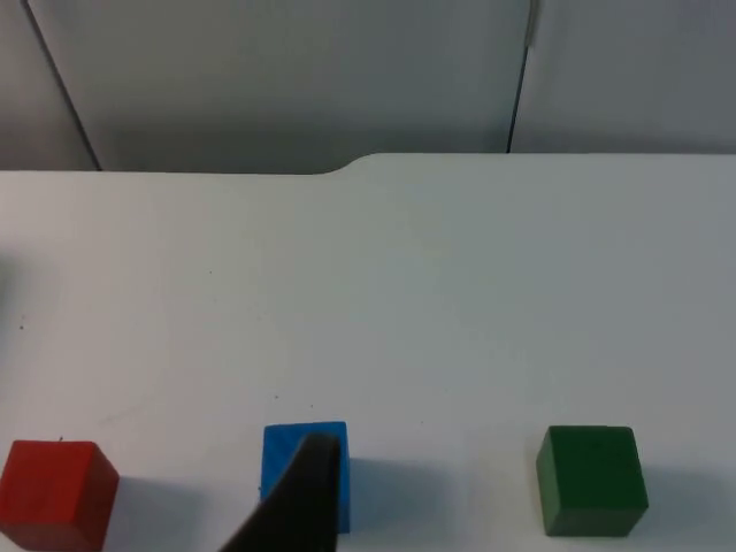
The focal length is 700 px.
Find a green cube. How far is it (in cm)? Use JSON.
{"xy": [592, 480], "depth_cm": 40.0}
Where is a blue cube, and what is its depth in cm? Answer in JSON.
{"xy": [280, 447], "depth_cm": 41.4}
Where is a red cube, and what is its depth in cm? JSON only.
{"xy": [54, 492], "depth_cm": 40.4}
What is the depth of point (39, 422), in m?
0.490
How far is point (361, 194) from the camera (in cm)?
62.6
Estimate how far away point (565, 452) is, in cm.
41.0
